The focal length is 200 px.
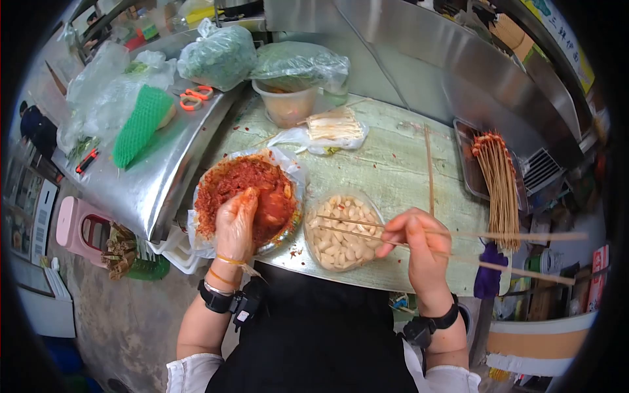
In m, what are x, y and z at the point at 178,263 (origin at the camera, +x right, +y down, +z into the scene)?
(-0.534, 0.270, 0.652)

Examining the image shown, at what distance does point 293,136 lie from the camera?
0.485 metres

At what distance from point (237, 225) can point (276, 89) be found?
0.380m

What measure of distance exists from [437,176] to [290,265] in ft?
1.456

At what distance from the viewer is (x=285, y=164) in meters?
0.369

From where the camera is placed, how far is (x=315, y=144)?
1.535ft

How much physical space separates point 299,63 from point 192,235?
402 mm

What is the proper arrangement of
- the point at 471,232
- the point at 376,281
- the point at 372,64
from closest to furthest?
the point at 376,281 → the point at 471,232 → the point at 372,64

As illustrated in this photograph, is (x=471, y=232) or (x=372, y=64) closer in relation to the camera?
(x=471, y=232)

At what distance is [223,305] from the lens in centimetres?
26.7

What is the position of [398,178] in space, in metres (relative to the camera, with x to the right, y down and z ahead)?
(0.217, -0.045, 0.470)

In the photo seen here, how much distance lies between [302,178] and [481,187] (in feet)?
1.987

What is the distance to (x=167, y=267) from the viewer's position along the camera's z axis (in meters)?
0.820

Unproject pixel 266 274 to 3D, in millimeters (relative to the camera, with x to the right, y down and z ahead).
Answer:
(-156, 278, 662)

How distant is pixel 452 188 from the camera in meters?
0.467

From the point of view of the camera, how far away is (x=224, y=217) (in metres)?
0.277

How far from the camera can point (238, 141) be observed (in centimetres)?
50.1

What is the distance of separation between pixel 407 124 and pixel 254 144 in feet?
1.486

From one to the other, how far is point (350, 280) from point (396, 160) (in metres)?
0.319

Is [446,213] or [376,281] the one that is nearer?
[376,281]

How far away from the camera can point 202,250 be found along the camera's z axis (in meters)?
0.343

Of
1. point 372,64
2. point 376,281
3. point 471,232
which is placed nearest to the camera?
point 376,281

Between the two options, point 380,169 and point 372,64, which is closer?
point 380,169
